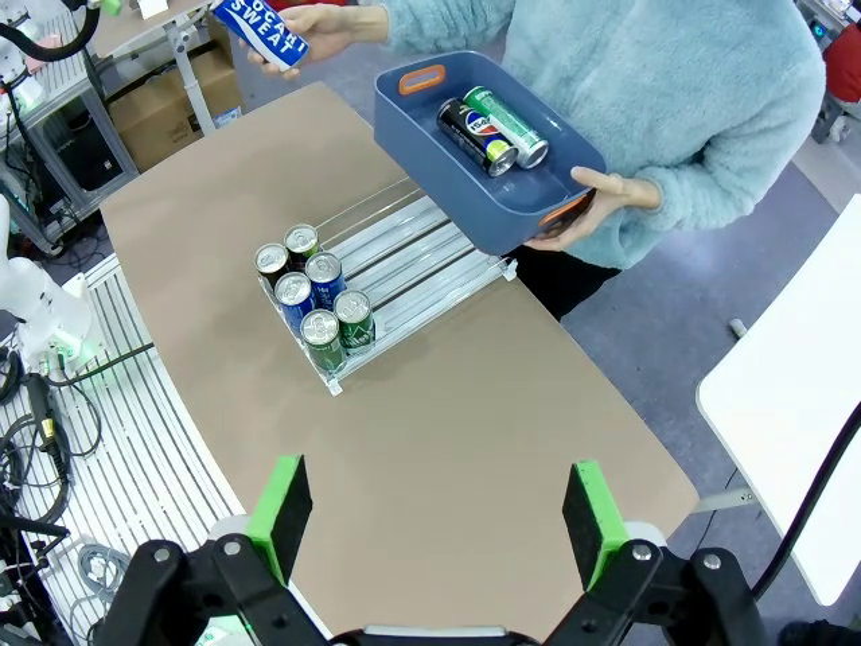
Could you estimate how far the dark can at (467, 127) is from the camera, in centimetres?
58.3 cm
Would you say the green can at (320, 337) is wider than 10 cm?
no
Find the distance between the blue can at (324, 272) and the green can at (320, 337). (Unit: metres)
0.098 m
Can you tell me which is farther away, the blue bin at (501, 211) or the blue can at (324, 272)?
the blue can
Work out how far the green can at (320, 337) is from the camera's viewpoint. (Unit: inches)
24.8 in
